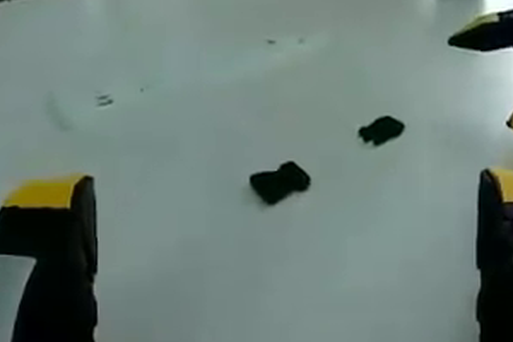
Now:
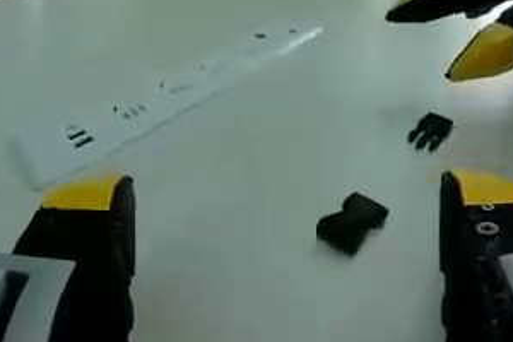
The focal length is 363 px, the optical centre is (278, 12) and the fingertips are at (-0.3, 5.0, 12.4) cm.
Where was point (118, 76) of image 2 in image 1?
[161, 75]
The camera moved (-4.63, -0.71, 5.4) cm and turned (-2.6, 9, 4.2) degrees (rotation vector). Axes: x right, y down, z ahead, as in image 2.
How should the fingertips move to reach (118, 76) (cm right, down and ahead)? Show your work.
Same point in image 1: (161, 75)
Lens distortion: too large to triangulate
Depth ≈ 26.9 cm
Right of the camera ≈ -12.8 cm
Down from the camera ≈ 5.1 cm
Offset = (right, down, depth) - fingertips = (-12.8, 5.1, 26.9) - (-0.3, 5.0, 12.4) = (-12.5, 0.1, 14.5) cm
Between the fingers? no
